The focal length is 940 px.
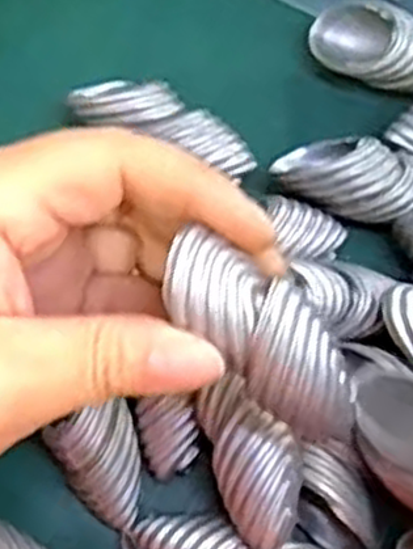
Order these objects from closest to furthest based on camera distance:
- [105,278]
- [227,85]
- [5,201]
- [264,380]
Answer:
[5,201], [264,380], [105,278], [227,85]

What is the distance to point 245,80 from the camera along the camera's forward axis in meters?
0.348

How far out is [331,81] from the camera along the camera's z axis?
1.143 ft

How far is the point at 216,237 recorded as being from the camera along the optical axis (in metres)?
0.220

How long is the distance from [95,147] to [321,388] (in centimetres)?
7.8

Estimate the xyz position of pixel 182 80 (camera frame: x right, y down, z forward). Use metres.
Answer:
(-0.009, -0.070, 0.343)

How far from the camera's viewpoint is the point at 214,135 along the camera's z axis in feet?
1.042

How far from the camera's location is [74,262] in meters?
0.239

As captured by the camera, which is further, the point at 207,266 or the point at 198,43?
the point at 198,43

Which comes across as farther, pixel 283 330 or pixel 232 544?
pixel 232 544

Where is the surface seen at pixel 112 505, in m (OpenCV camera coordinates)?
(-0.028, 0.070, 0.280)

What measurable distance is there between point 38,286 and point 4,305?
2.7cm

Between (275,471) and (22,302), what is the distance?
0.093 meters

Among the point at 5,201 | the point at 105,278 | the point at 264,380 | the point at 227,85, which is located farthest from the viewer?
the point at 227,85

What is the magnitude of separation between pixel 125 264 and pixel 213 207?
0.040 metres

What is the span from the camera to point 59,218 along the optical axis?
0.209m

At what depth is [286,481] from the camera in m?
0.264

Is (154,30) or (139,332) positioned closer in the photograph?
(139,332)

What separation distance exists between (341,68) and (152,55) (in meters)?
0.068

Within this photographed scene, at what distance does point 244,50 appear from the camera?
35.2cm

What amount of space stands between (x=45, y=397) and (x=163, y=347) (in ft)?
0.097

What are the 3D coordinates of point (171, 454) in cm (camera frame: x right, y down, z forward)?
(-1.1, 5.5, 28.6)

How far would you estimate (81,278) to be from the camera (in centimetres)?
24.3
